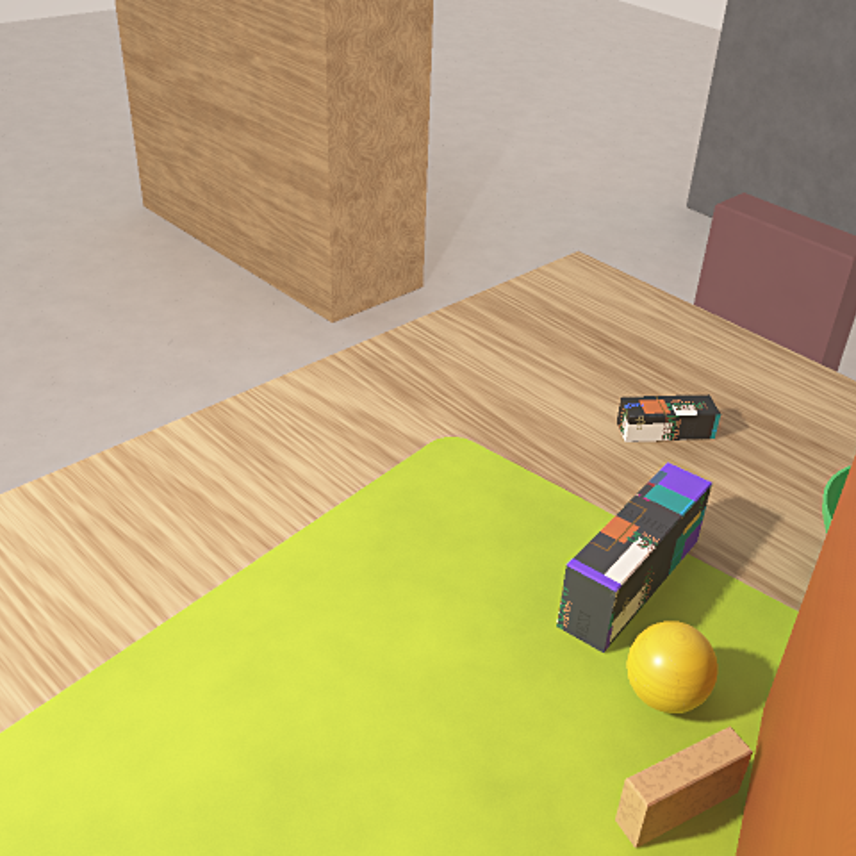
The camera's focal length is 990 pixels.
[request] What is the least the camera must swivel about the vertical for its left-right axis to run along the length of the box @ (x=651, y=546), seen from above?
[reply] approximately 51°
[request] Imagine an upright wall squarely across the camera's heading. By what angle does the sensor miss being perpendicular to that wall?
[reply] approximately 54°
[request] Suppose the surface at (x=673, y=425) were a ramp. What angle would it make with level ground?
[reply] approximately 89°
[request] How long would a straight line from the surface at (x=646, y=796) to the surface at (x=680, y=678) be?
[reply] approximately 5.9 cm
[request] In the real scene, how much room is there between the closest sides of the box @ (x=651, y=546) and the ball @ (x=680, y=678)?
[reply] approximately 1.5 cm
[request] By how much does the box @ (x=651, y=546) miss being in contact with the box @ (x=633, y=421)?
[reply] approximately 7.3 cm
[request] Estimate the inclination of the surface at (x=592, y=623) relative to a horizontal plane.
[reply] approximately 90°
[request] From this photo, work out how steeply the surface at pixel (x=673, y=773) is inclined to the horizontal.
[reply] approximately 0°
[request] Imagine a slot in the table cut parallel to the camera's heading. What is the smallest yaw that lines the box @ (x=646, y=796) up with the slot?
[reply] approximately 62°
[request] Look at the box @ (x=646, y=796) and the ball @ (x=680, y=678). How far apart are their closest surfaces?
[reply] approximately 2.1 cm
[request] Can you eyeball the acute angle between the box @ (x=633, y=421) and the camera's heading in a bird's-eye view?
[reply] approximately 83°
